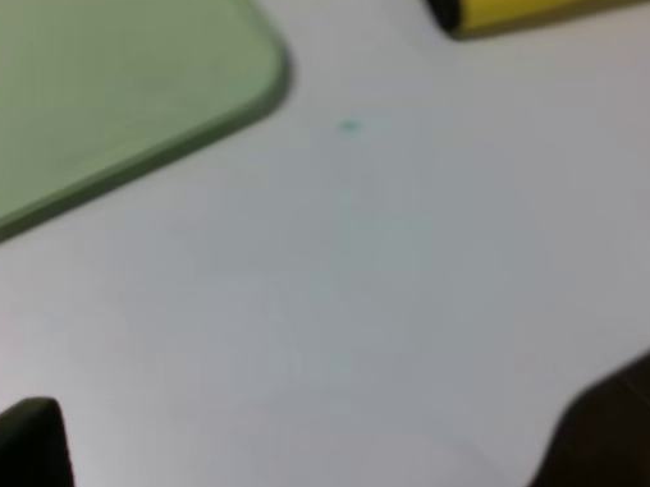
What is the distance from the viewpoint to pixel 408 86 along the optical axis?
0.394 metres

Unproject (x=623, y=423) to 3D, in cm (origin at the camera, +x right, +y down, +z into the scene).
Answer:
(12.9, 7.8, 33.2)

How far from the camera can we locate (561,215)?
1.215ft

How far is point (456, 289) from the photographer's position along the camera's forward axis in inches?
13.97

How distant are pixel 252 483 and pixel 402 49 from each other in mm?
226

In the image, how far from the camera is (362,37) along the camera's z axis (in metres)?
0.404

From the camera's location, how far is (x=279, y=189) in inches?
14.60

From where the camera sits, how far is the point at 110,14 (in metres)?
0.401

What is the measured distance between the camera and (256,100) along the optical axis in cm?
38.2

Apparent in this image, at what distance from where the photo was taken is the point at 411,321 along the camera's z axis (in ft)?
1.144

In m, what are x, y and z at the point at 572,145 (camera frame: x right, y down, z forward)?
(0.123, -0.049, 0.384)

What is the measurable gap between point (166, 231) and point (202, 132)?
0.168ft

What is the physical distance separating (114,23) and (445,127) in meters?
0.174

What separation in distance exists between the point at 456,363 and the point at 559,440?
54 millimetres

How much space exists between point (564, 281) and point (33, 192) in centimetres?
24.8

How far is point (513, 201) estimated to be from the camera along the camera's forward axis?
37.2 centimetres

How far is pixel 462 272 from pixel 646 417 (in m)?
0.101

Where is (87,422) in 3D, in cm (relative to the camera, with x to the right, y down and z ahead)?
(-9.9, 7.5, 33.0)
